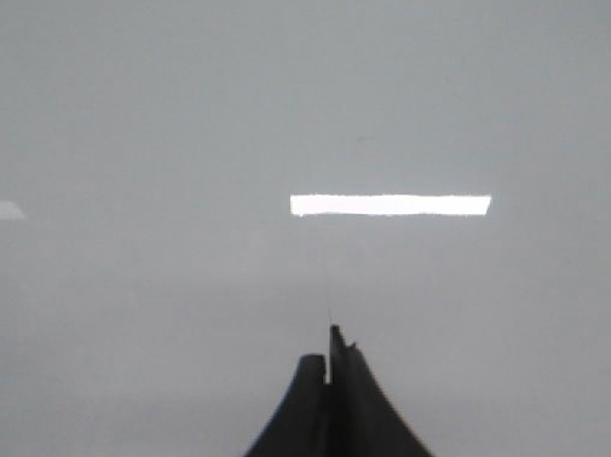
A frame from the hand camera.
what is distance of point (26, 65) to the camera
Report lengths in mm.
about 331 millimeters
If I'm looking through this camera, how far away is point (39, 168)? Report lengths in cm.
about 32.9 centimeters
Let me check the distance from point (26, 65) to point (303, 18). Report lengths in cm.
about 15.2 centimeters
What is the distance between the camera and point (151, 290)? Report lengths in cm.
about 32.0 centimeters
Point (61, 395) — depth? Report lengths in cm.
about 32.4 centimeters
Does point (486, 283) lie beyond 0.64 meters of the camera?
no
